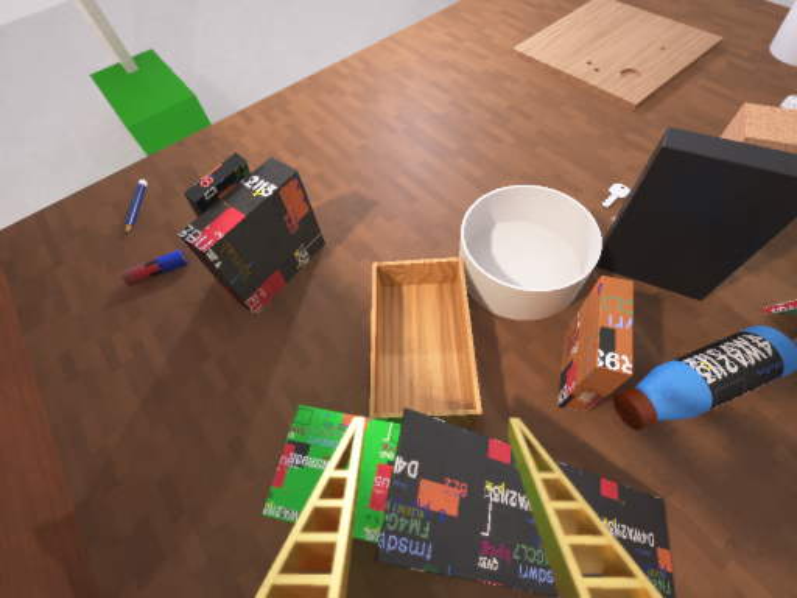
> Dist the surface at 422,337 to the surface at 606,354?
0.164m
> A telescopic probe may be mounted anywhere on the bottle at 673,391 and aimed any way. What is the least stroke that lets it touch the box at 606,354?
0.016m
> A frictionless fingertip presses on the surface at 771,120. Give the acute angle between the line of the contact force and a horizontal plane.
90 degrees
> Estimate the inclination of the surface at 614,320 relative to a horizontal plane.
0 degrees
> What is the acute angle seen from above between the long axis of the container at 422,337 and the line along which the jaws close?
88 degrees
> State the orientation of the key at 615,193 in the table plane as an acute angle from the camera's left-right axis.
43 degrees
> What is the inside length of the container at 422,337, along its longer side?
0.141m
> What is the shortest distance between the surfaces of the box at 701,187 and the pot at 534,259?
0.011m
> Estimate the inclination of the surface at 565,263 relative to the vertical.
90 degrees
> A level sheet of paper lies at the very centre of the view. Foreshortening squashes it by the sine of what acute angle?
59 degrees
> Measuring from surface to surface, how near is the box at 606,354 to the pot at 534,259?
0.019m
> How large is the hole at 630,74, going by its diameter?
0.028m
